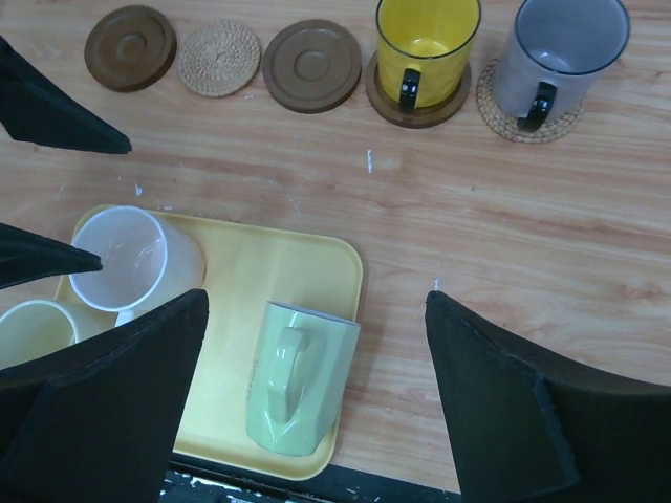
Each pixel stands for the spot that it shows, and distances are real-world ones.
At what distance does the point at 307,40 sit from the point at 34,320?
1.259 feet

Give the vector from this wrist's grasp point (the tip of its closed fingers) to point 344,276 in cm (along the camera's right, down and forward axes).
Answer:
(1.8, 0.7, 24.8)

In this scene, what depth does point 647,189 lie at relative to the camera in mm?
388

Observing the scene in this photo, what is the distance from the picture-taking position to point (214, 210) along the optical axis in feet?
1.41

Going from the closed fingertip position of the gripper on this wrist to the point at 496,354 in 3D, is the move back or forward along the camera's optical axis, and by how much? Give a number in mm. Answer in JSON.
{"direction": "back", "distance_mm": 61}

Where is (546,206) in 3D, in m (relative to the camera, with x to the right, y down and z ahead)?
(0.208, -0.041, 0.394)

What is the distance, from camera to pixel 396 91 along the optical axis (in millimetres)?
399

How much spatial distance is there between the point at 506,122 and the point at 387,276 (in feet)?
0.65

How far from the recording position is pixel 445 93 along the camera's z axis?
0.40 meters

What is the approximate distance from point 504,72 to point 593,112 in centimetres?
11.5

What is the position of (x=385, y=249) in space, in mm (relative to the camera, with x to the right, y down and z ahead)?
(52, 1, 402)

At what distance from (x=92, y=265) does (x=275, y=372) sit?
0.427ft

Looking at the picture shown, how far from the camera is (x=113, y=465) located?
3.41 inches

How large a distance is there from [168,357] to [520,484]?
92 millimetres

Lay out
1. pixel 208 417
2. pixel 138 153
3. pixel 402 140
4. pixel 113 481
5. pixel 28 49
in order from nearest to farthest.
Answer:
pixel 113 481, pixel 208 417, pixel 402 140, pixel 138 153, pixel 28 49

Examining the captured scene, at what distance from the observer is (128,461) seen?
0.09m

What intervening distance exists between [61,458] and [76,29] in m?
0.59

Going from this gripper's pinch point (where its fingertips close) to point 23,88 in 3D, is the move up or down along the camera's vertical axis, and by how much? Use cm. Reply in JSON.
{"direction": "up", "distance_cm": 11.4}

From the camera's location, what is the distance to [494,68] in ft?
1.39

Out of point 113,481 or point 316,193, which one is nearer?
point 113,481

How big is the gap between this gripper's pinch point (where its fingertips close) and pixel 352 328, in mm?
181

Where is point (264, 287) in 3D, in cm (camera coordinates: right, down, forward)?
(-6.7, 3.8, 40.4)

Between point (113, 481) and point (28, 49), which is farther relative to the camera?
point (28, 49)

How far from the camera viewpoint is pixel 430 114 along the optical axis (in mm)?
415

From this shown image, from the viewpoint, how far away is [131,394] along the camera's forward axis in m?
0.09

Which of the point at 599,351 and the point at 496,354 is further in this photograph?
the point at 599,351

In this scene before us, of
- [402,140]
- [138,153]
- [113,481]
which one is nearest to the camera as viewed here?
[113,481]
